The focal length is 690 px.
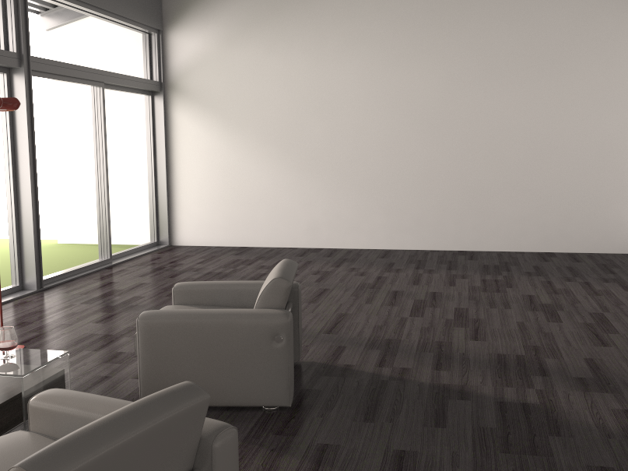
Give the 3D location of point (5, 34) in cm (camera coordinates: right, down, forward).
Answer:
(-299, -194, 660)

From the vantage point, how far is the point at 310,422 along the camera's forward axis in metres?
3.59

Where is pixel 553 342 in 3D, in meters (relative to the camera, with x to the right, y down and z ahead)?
(1.71, 0.76, 4.94)

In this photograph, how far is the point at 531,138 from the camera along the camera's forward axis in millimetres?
8844

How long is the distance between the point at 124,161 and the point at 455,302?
19.2 feet

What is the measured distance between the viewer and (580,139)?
873 centimetres

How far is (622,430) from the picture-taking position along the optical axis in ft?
11.3

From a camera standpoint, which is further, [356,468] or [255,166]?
[255,166]

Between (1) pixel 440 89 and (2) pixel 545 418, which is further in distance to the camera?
(1) pixel 440 89

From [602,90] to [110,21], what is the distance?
20.4 feet

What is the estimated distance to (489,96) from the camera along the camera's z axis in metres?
8.89

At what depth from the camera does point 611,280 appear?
23.3 ft

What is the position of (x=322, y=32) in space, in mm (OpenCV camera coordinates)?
(115, -2740, 9234)

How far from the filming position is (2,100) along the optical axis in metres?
4.72

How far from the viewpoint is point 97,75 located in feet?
26.4

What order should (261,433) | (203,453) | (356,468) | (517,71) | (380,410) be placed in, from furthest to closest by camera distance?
(517,71) → (380,410) → (261,433) → (356,468) → (203,453)

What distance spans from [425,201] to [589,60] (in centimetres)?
268

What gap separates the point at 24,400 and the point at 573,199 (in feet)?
24.1

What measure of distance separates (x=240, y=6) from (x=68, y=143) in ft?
10.8

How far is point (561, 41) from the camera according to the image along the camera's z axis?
8624mm

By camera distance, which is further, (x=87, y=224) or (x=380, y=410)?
(x=87, y=224)

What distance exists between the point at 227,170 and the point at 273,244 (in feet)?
4.06

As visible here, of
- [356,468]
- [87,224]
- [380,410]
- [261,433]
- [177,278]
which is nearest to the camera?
[356,468]
